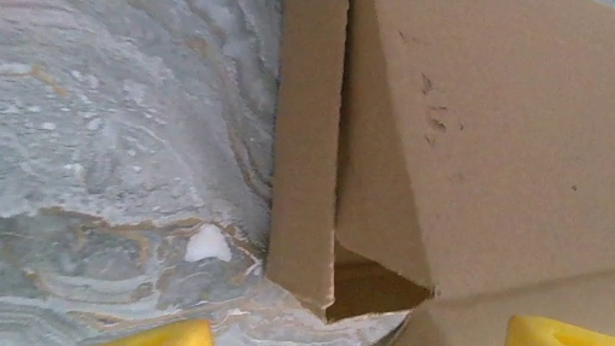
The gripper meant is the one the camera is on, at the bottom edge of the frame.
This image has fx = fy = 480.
### With respect to the gripper, is the cardboard at <487, 147> located on the left or on the right?
A. left B. right
B.

### Robot self-check: advance 200 mm in gripper direction; still short of the cardboard at <487, 147>?
A. No B. Yes
A.

